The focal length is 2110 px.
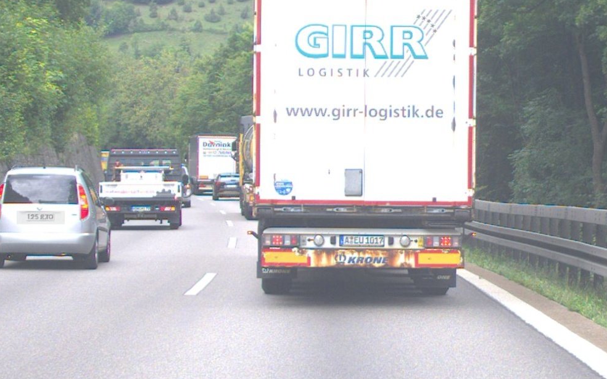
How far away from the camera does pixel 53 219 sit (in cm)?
3189

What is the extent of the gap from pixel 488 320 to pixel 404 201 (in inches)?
74.6

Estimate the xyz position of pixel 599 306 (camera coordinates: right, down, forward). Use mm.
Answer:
(3337, 1316, 23736)

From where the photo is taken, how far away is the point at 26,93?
51.9 metres

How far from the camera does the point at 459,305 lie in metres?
24.2

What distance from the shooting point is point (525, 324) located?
70.6 ft

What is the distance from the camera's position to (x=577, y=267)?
30.6 m

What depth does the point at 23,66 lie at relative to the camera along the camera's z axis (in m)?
53.0

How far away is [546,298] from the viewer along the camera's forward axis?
2624cm

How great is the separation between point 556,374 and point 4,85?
31.6 m

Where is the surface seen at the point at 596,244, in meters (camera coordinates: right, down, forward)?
(3.59, 0.68, 25.82)

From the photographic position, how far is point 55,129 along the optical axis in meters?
61.0

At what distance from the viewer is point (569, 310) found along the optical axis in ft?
77.5

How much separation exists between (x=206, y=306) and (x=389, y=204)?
7.66 ft

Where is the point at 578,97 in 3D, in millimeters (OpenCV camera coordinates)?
(8646, -2893, 66245)
